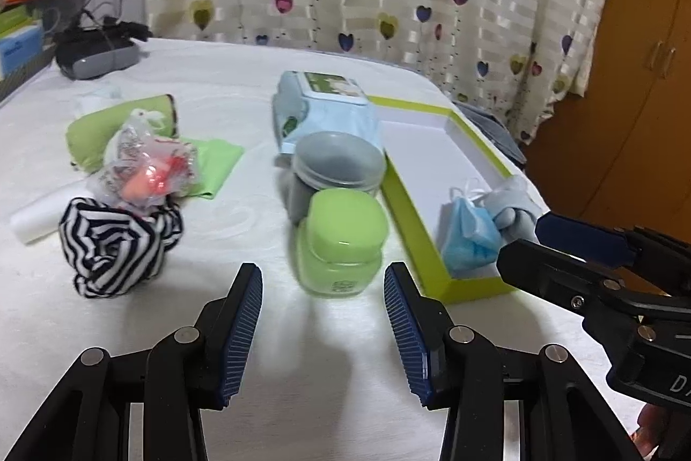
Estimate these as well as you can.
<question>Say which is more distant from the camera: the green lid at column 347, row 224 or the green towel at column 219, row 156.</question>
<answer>green towel</answer>
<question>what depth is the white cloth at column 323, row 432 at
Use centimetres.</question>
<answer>14.3</answer>
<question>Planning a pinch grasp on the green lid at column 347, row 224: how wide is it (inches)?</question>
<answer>1.9</answer>
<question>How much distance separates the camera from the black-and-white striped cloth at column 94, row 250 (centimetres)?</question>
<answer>16.6</answer>
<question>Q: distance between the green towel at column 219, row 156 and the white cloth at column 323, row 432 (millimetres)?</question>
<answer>250</answer>
